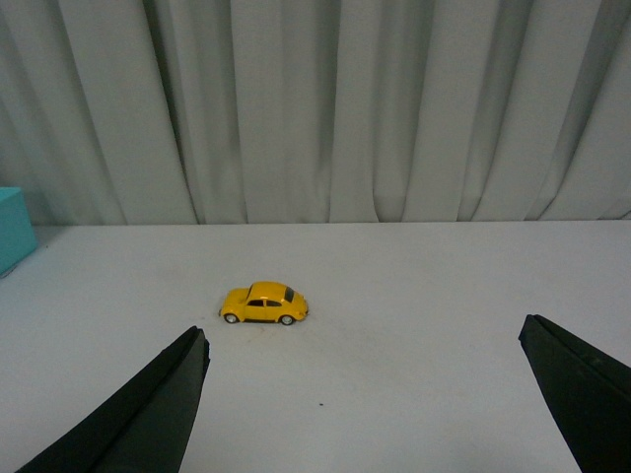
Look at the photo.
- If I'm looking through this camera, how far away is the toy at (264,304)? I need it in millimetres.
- I'd say 461 millimetres.
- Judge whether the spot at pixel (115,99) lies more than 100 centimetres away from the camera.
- No.
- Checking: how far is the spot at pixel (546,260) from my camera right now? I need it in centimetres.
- 61.4 centimetres, roughly.
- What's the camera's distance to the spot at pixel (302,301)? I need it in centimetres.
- Estimated at 48.1 centimetres.
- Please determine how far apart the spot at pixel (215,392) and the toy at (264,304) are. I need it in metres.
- About 0.109 metres, straight-line.
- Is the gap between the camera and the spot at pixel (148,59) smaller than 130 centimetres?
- Yes.
